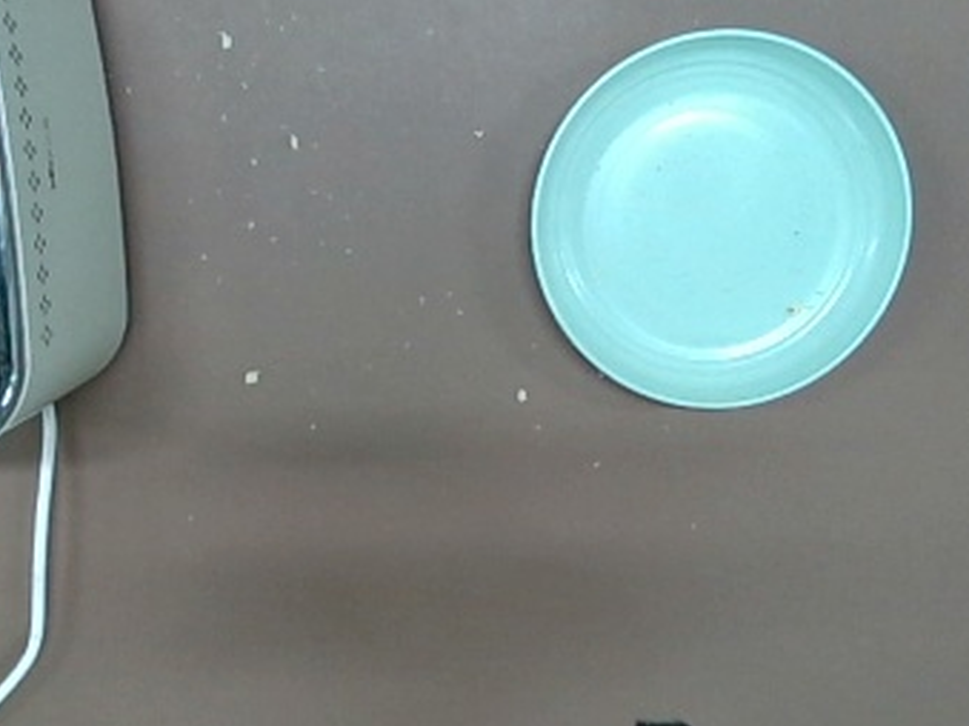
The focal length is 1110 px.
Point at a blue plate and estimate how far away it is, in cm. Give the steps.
Position in the image: (724, 187)
Edges: (586, 355), (857, 84)
Span in pixels = sqrt((857 - 586)^2 + (355 - 84)^2) = 383 px
Actual span ≈ 19.8 cm
Depth = focal length * actual span / span in pixels = 1110 * 19.8 / 383 = 57.4 cm
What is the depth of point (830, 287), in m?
0.594
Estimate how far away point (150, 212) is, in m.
0.611
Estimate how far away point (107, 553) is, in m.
0.642
